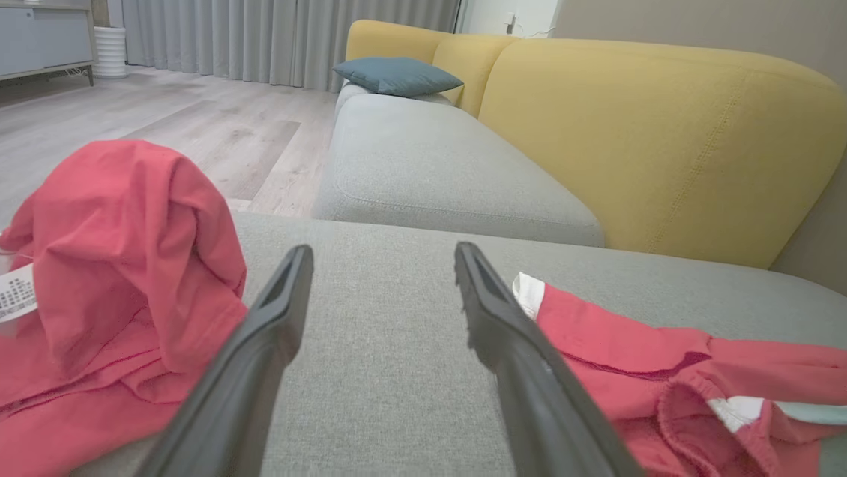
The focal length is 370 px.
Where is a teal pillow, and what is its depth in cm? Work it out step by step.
Position in the image: (396, 76)
Edges: (342, 77), (454, 77)
Apparent size = 454 − 342 = 112 px
Real size ≈ 53.7 cm
Distance from the camera = focal length × real size / apparent size = 370 × 53.7 / 112 = 177.4 cm
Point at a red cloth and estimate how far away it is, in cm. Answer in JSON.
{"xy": [76, 385], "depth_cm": 18.9}
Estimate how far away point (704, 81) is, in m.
0.599
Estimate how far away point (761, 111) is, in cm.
54.7
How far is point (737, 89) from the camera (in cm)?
55.8
